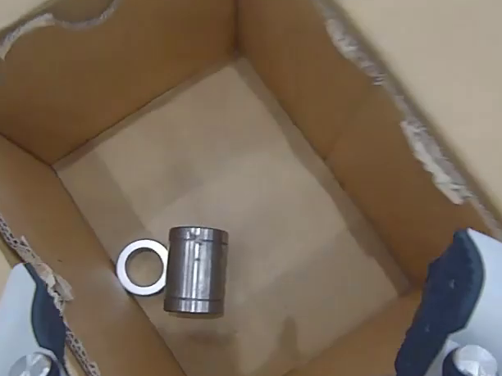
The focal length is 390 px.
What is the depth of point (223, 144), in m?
0.372
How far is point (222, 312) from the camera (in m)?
0.326
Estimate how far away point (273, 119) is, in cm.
37.4
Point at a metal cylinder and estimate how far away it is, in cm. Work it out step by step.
Location: (198, 251)
Opposite edges: (193, 314), (200, 227)
Size in the image = √((200 − 193)² + (314 − 227)²) = 87 px
True size ≈ 6.8 cm
Distance = focal length × true size / size in the image = 390 × 6.8 / 87 = 30.5 cm
